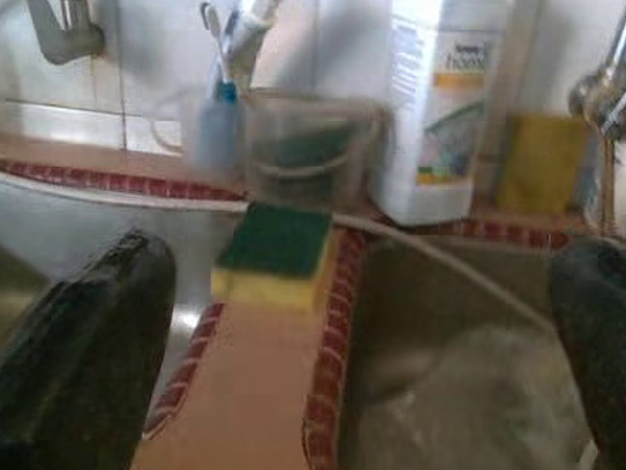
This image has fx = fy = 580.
[request] Using depth, how far is the spot at [418, 154] from the spot at [221, 462]? Give it in m. No need to be exact.
[reply] Somewhere around 0.29 m.
[request] What's the distance from my viewpoint to the spot at [454, 463]? Give it in m. No need to be exact.
[reply] 0.42 m from the camera.
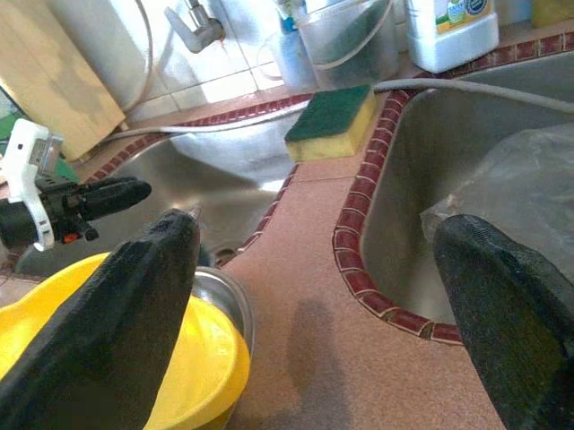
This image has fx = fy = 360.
[request] Using depth, how far is the spot at [539, 408] from the spot at [440, 375]? Give it in m. No need to be exact.
[reply] Somewhere around 0.10 m.
[request] What's the distance from my viewpoint to the spot at [273, 355]? Give it in m. No need to be exact.
[reply] 0.20 m from the camera.
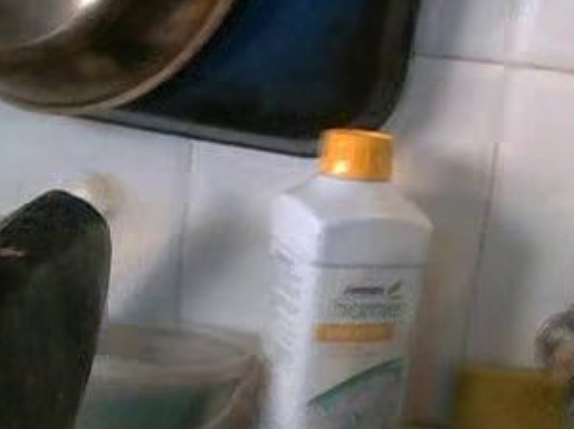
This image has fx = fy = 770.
[request] Using depth, how far is the spot at [377, 54] from the spot at [198, 325]? Give it in m. No need to be exact.
[reply] Somewhere around 0.22 m.
[request] What's the distance from my viewpoint to the spot at [84, 40]? Give it in m. No need to be exact.
[reply] 0.42 m from the camera.
